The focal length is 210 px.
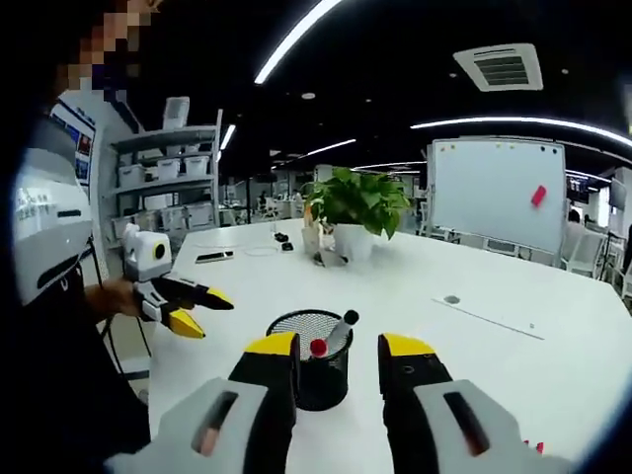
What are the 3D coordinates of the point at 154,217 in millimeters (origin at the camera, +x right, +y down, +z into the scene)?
(-2057, -250, 1777)

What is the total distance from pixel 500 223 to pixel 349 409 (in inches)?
49.65

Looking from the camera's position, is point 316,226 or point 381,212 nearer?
point 381,212

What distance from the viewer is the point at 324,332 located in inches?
9.18

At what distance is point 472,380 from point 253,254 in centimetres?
84.4

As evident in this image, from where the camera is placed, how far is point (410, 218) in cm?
424.8

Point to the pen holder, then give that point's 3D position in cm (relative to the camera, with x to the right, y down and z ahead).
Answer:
(326,383), at (-0.4, 14.7, 17.5)

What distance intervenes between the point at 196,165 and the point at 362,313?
8.235ft

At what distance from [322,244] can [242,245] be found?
428mm

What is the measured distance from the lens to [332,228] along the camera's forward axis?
0.856 metres

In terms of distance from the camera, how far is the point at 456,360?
0.238 m

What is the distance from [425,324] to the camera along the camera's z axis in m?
0.349

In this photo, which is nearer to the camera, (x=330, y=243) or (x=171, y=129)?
(x=330, y=243)

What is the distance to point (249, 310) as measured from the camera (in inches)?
16.27

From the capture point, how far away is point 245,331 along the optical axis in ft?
1.116

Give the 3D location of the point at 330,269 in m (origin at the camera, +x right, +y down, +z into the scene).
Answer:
(0.000, 0.097, 0.668)

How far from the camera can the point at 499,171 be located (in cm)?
88.2

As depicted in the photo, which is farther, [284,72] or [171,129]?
[284,72]
